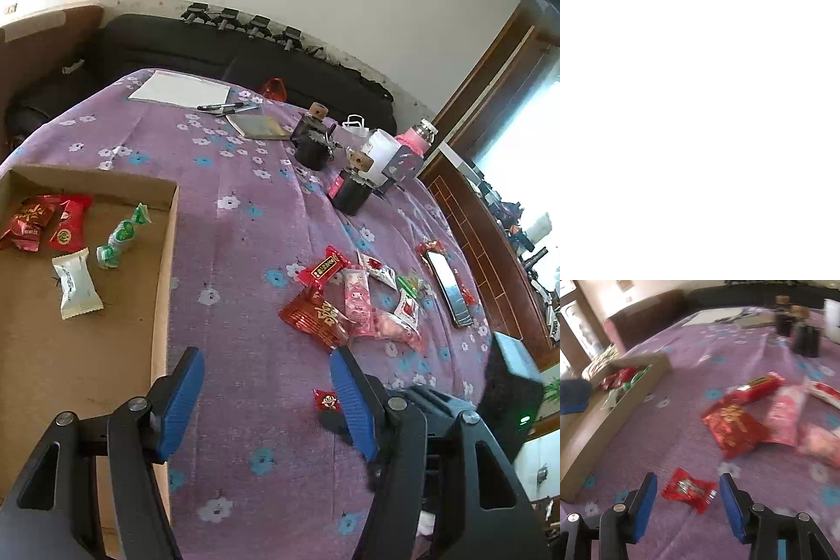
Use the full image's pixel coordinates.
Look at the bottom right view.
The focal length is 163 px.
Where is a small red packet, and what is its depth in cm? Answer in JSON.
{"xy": [689, 490], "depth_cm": 13.2}
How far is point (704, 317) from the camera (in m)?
0.501
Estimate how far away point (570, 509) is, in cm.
16.6
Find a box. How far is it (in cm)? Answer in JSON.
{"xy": [608, 421], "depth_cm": 20.4}
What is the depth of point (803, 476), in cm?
11.6
